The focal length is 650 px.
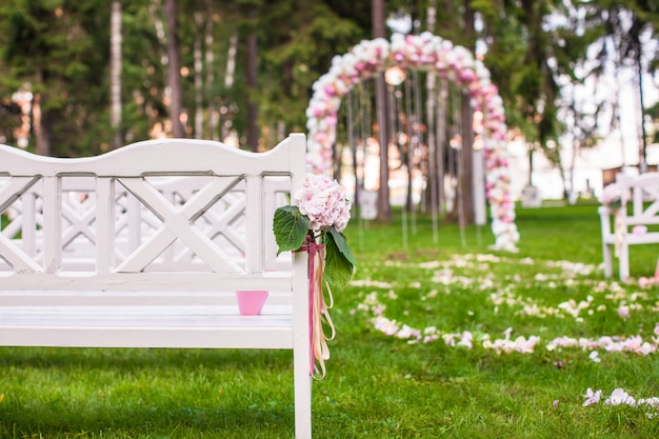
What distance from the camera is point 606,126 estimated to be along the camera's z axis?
24094mm

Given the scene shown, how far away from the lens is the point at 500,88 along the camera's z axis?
18.9 m

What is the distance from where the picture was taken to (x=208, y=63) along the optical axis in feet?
86.1

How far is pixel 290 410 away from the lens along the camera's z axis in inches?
110

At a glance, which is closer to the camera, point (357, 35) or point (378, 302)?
point (378, 302)

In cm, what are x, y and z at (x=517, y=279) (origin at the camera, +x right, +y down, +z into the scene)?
(197, 63, 677)

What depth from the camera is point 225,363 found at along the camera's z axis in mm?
3699

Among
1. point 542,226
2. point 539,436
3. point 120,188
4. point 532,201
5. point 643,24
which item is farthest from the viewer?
point 532,201

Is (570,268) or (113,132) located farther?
(113,132)

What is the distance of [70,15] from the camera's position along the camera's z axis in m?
22.2

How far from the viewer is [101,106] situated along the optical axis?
26.1 metres

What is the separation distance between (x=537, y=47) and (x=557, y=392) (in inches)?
663

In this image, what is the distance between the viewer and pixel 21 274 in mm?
2281

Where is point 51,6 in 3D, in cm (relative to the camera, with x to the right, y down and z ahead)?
(-891, -681, 2066)

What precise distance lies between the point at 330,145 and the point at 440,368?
793 cm

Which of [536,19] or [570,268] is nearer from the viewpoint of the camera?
[570,268]

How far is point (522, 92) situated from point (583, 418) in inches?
615

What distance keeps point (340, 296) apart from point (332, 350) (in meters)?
1.91

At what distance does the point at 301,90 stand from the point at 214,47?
253 inches

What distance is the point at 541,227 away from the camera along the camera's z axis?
53.2ft

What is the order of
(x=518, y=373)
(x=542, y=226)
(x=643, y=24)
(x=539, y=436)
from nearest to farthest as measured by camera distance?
(x=539, y=436) → (x=518, y=373) → (x=542, y=226) → (x=643, y=24)

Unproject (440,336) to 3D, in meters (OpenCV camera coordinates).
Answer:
(0.70, 0.74, 4.07)

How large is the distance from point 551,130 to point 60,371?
17587mm
